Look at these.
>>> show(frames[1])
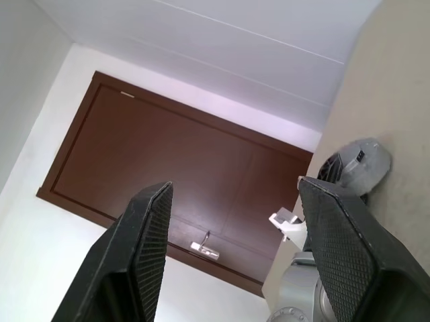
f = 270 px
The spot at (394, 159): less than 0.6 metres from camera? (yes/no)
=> Yes.
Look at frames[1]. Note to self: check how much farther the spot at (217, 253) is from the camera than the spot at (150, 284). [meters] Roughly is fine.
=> 1.13 metres.
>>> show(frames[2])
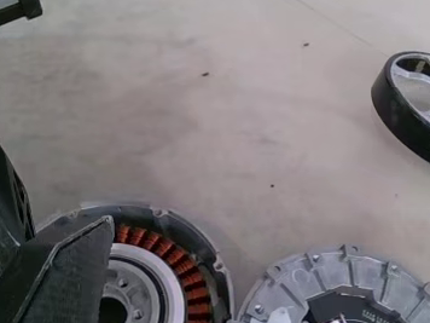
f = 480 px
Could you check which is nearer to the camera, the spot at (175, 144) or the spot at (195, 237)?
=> The spot at (195, 237).
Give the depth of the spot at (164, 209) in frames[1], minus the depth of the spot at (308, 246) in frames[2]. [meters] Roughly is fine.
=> -0.10 metres.
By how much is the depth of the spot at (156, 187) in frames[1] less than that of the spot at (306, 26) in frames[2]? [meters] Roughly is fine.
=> 0.20 metres.
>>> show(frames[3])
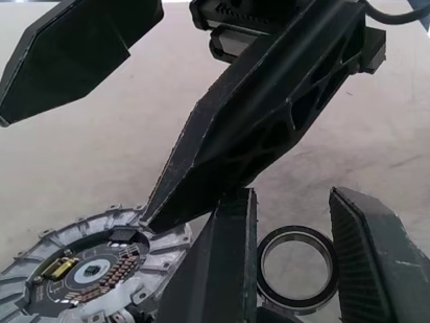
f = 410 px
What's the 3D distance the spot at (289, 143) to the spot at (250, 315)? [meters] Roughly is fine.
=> 0.05 metres.
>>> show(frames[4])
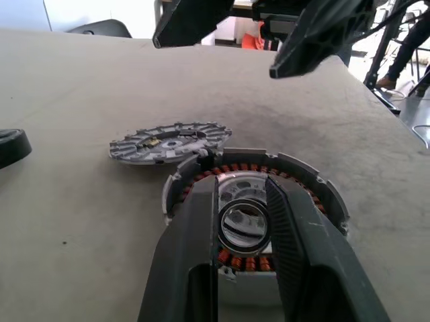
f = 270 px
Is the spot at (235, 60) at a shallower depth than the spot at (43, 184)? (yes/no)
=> No.
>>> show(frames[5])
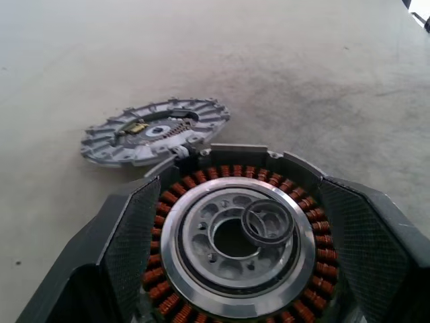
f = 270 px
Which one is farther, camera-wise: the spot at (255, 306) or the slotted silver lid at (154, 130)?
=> The slotted silver lid at (154, 130).
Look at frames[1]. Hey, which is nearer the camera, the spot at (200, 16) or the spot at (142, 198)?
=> The spot at (142, 198).
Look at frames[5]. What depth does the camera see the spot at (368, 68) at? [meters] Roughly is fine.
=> 0.23 metres.
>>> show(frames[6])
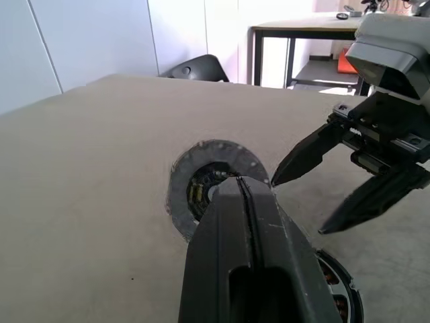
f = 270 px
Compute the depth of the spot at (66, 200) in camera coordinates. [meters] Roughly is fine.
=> 0.29 metres.
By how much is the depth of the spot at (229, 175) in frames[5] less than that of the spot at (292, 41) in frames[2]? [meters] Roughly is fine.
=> 0.15 metres.
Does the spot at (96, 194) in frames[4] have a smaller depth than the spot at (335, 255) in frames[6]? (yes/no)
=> Yes.
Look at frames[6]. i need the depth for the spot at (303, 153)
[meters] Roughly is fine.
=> 0.22 metres.
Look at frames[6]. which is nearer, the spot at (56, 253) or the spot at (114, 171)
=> The spot at (56, 253).
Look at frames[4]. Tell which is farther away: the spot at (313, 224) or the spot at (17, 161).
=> The spot at (17, 161).
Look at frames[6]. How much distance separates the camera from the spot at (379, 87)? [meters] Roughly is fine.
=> 0.18 metres.
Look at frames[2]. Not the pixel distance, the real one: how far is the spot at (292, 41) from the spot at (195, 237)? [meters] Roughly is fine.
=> 0.16 metres.
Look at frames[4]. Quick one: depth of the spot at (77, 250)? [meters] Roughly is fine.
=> 0.13 metres.
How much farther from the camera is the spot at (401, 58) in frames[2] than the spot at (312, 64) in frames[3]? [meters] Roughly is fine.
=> 0.15 metres.
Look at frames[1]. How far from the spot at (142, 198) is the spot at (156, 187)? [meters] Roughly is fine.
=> 0.01 metres.
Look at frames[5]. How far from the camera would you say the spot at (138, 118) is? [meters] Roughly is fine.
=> 0.18 metres.
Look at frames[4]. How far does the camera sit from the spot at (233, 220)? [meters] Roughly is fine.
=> 0.12 metres.
